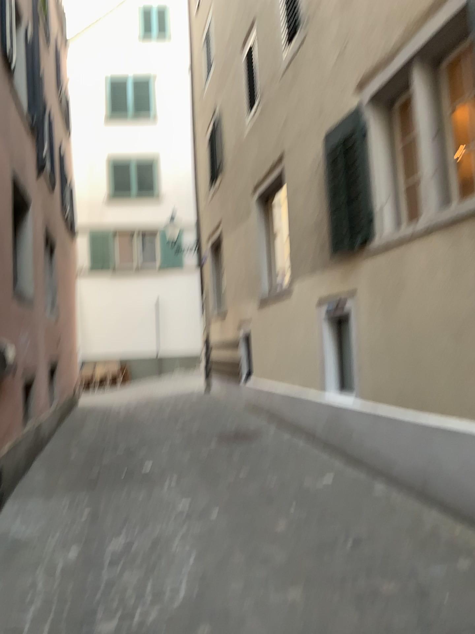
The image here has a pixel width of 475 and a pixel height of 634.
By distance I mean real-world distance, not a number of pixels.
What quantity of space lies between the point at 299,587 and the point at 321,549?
1.66 ft

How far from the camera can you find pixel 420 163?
4.59m

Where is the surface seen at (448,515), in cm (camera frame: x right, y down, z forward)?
(159, 152, 403)

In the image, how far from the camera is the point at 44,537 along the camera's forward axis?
3.96 meters

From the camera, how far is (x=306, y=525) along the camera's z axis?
13.0 ft

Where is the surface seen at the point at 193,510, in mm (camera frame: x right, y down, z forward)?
(-379, 1621, 4418)

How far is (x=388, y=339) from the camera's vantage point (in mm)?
4996

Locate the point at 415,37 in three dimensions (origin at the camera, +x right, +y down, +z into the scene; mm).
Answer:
(1443, -2262, 4324)

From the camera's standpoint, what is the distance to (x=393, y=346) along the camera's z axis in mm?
4922

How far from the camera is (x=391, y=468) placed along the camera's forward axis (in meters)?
4.89

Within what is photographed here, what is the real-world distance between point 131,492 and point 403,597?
281 cm

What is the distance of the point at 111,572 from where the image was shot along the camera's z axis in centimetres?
338

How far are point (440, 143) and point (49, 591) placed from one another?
4.41 meters

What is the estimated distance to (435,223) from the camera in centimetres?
430

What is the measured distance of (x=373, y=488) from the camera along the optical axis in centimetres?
474
